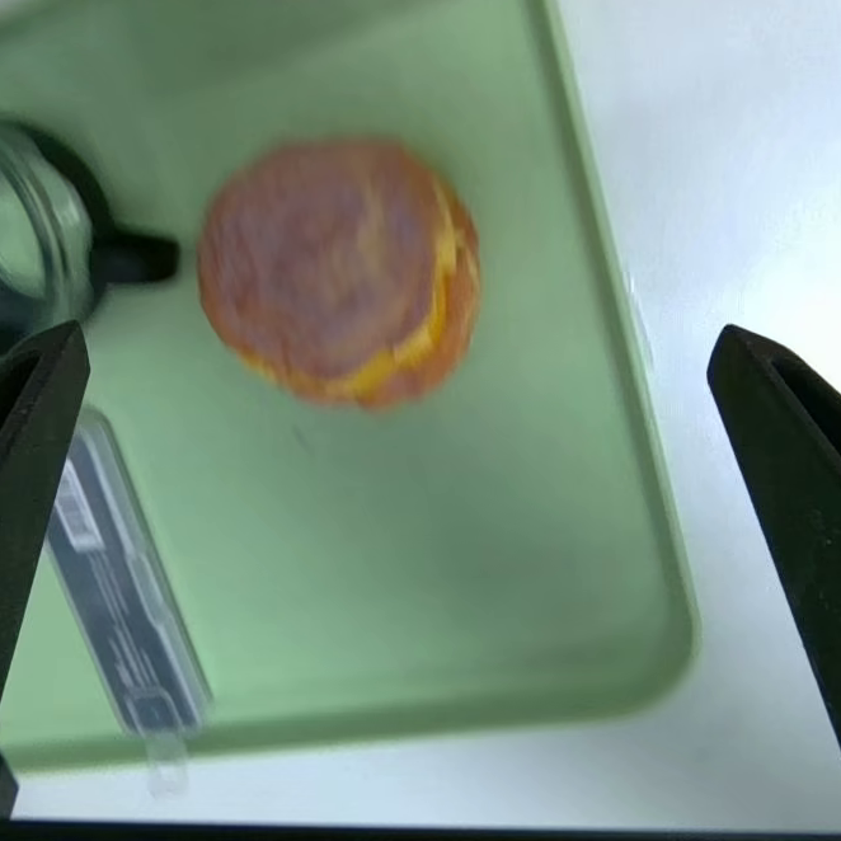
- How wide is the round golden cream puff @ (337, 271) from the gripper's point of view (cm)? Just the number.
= 7.5
